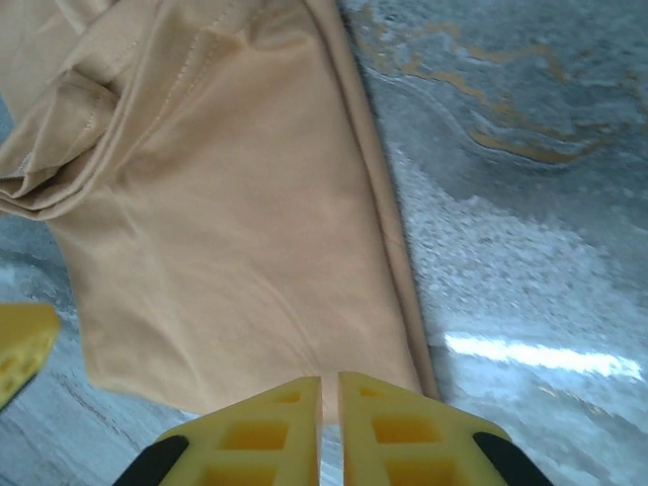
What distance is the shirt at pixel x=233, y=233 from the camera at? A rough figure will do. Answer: Approximately 16 cm.
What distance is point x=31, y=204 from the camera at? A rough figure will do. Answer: Approximately 19 cm.
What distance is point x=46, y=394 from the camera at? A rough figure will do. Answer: Approximately 36 cm.
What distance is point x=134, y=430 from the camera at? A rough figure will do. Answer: Approximately 29 cm.
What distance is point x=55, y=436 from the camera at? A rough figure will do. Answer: Approximately 39 cm.
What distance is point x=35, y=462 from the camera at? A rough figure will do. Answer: Approximately 45 cm.
